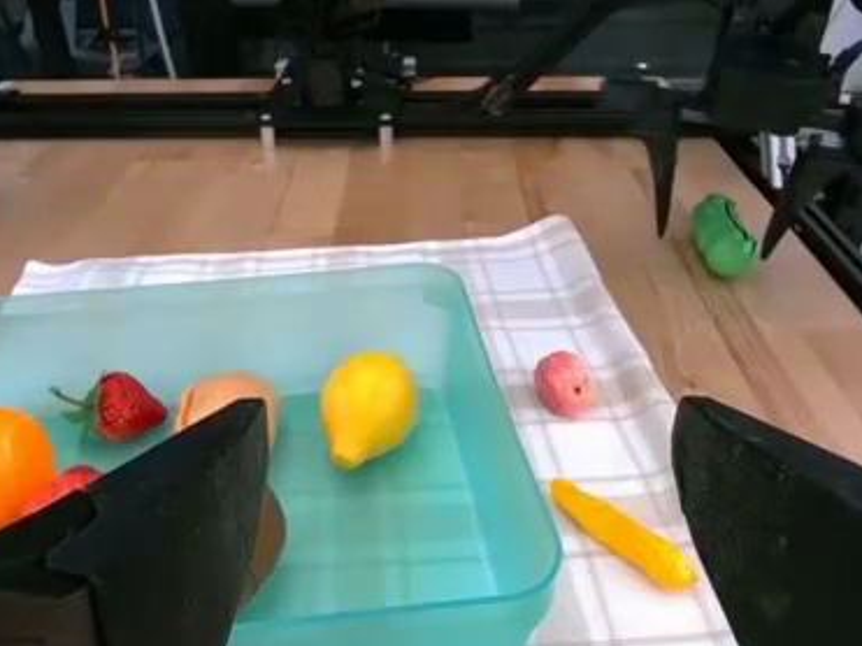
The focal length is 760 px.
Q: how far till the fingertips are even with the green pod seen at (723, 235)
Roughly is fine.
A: 37cm or so.
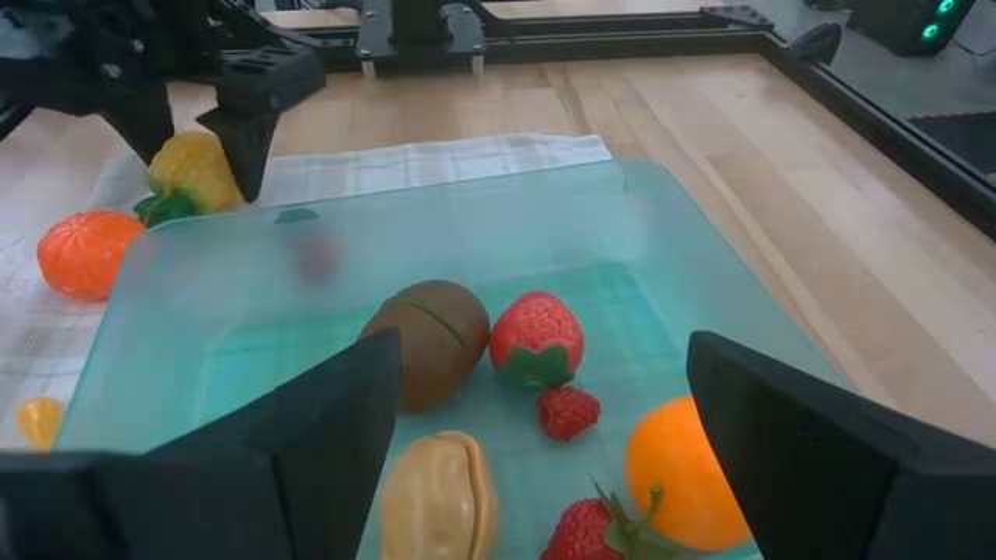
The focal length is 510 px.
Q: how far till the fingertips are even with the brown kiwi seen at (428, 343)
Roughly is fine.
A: 9cm or so.
